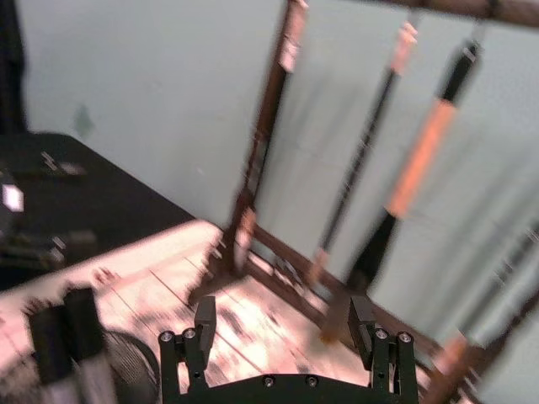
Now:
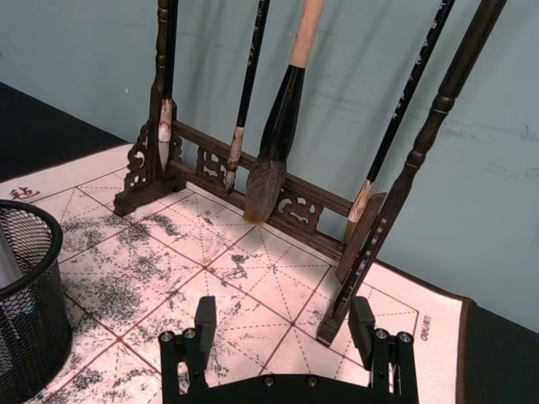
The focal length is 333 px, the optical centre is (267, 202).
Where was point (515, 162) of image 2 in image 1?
out of view
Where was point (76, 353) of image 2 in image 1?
out of view
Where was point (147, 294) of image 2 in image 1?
out of view
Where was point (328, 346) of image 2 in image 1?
out of view
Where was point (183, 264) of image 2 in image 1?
hidden
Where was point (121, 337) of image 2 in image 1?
out of view
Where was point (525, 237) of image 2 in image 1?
out of view
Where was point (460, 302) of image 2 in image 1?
out of view
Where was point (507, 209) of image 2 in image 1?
out of view
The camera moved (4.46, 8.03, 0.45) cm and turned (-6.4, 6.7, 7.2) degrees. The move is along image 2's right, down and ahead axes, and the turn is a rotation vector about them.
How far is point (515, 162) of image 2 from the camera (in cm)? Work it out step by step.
Match in image 1: out of view, so can't triangulate
Depth by eye ≈ 30.8 cm
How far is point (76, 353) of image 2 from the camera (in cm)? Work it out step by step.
Match in image 1: out of view, so can't triangulate
Depth by eye ≈ 23.1 cm
